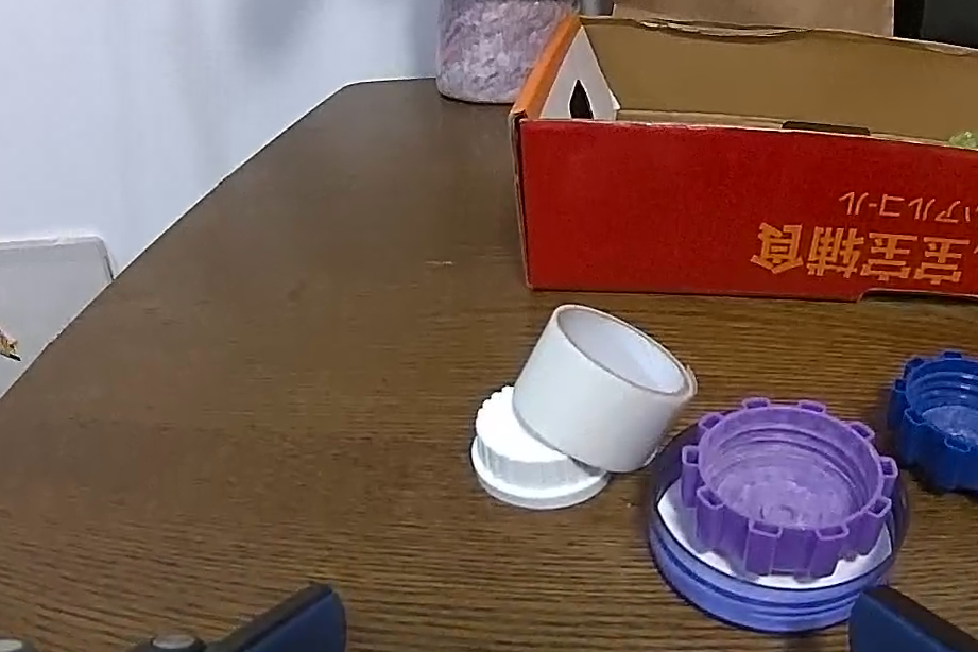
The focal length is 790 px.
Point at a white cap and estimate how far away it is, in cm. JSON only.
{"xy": [530, 465], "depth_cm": 20.6}
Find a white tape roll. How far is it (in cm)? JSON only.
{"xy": [599, 404], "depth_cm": 19.9}
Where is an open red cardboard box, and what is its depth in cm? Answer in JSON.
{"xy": [869, 242], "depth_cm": 28.2}
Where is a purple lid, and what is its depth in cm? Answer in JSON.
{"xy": [776, 489], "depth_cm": 19.0}
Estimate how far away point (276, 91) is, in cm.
63.5
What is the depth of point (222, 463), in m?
0.228
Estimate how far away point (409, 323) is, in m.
0.290
